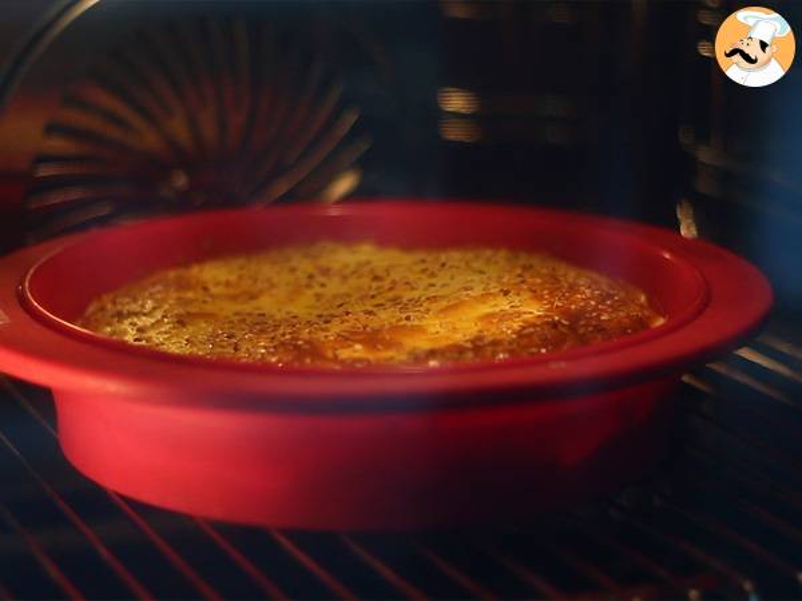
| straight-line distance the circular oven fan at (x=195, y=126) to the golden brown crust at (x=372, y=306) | 16.8cm |
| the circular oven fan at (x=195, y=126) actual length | 15.6cm |
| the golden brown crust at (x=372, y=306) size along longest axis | 23.8cm |
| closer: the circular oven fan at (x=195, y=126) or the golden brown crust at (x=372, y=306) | the golden brown crust |
